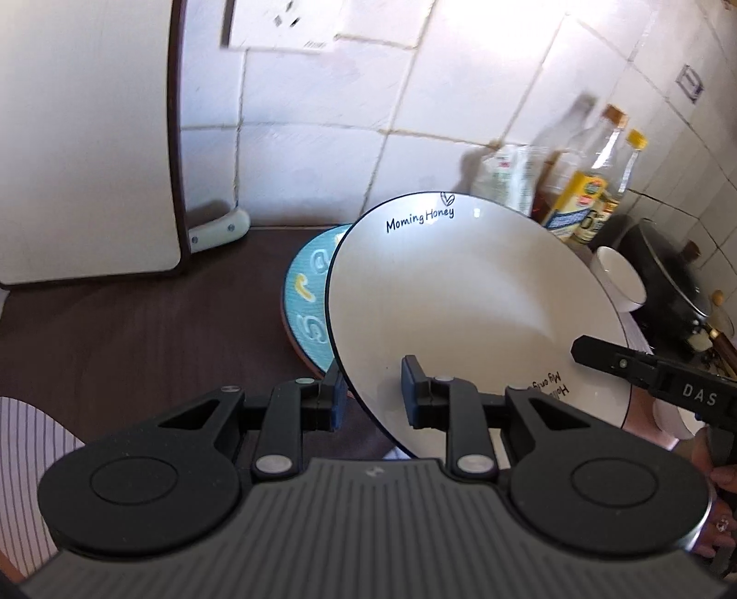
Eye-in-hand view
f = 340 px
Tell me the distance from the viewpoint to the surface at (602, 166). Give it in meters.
0.375
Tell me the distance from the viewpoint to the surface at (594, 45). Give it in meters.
0.269
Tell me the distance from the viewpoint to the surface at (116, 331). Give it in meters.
0.252
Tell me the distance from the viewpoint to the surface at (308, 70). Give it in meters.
0.254
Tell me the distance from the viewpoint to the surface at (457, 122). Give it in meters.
0.342
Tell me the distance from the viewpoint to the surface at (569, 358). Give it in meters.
0.190
